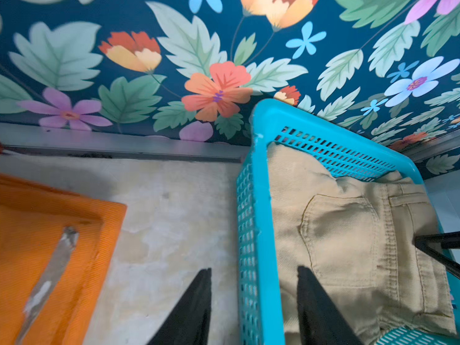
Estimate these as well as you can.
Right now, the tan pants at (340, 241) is 0.21 meters from the gripper tips.
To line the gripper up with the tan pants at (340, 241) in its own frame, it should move 0.11 meters right and 0.13 meters down.
